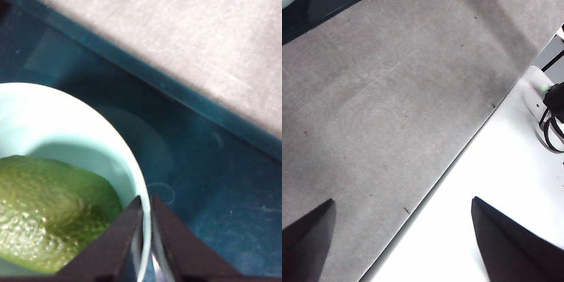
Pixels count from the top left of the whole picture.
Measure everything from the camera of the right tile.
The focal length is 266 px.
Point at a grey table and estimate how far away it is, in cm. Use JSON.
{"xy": [376, 111], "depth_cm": 32.3}
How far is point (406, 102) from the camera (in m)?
0.346
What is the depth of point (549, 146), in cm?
43.8
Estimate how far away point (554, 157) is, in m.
0.439
